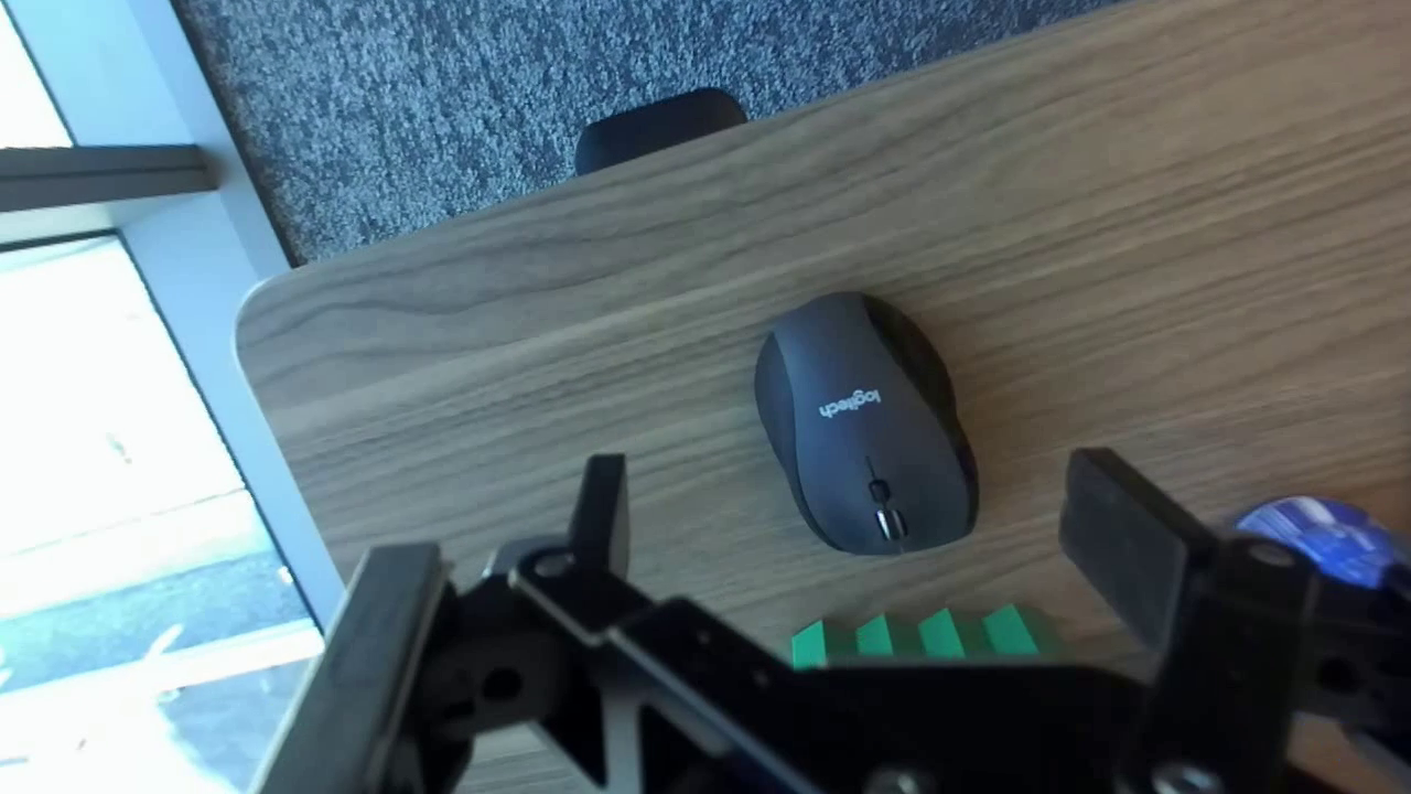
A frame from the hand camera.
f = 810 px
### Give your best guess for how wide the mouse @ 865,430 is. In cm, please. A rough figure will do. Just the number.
7

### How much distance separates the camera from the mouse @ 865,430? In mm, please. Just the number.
272

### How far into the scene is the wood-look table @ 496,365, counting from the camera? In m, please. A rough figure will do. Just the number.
0.32

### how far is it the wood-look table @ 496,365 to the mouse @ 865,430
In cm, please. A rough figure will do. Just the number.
15

